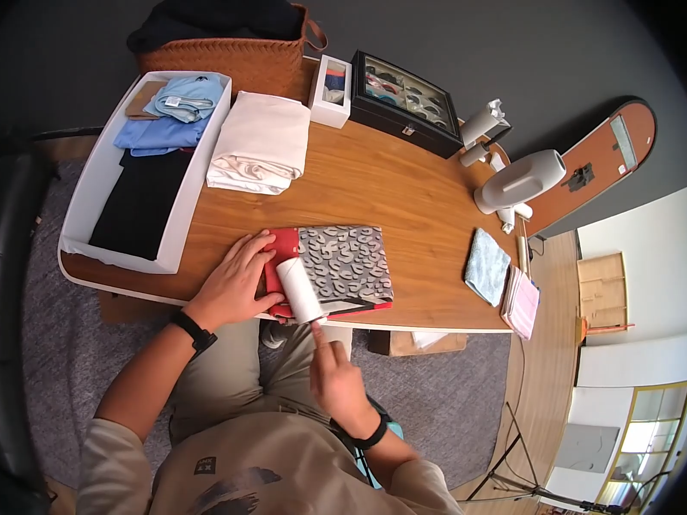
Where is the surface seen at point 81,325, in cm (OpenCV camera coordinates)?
(-121.7, 30.4, 73.9)

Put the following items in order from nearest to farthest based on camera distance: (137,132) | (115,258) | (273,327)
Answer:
(115,258) < (137,132) < (273,327)

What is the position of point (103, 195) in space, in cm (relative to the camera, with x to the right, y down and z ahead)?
(-43.2, -12.2, 32.0)

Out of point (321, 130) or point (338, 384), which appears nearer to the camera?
point (338, 384)

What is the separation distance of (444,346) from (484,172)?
0.858 m

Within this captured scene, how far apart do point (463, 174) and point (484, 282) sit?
347 millimetres

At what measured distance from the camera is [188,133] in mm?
347

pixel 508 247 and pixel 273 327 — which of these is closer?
pixel 508 247

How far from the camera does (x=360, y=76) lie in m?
0.568

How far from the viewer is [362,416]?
36.0cm

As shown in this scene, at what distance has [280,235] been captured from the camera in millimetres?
462

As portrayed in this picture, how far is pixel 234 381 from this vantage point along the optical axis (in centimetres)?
48.0

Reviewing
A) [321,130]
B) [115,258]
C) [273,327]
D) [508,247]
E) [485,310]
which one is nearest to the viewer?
[115,258]

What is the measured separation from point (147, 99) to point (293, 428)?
70.5cm

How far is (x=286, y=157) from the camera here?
1.424ft

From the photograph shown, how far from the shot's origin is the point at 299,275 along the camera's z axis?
0.413 meters

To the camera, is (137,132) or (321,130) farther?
(321,130)

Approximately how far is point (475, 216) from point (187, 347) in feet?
2.563

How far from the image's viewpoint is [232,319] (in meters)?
0.375

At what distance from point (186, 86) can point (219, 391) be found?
610mm

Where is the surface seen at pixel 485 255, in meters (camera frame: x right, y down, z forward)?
(0.401, -0.011, 0.668)

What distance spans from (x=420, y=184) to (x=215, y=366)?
65.5 centimetres

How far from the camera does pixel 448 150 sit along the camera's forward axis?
0.690 meters
